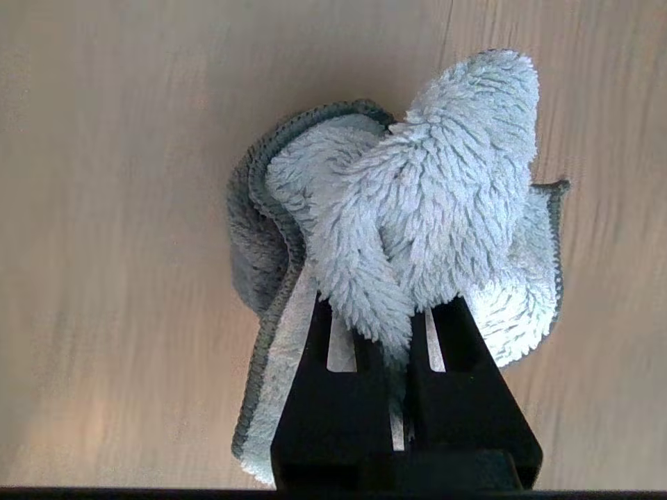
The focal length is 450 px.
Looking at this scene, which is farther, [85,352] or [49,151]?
[85,352]

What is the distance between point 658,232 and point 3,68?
31.6 centimetres

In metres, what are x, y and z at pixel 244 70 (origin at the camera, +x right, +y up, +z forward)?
(-0.032, 0.064, 0.163)

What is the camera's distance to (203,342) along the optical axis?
0.211 metres

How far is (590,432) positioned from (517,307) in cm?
21.3

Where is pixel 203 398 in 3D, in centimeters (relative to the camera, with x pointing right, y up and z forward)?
(-6.5, -7.4, 22.6)

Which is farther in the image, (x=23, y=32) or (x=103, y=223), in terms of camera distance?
(x=103, y=223)

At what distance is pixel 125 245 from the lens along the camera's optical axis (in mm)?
186

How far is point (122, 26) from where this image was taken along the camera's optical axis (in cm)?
15.2

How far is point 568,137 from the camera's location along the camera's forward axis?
253 millimetres

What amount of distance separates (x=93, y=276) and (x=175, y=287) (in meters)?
0.033

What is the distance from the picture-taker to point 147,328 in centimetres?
20.4

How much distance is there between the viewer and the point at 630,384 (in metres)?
0.265

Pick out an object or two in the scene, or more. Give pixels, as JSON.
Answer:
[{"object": "cloth", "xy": [424, 201]}]

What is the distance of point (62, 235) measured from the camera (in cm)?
18.0

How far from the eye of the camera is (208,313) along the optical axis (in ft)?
0.671

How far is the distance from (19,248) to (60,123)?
55mm
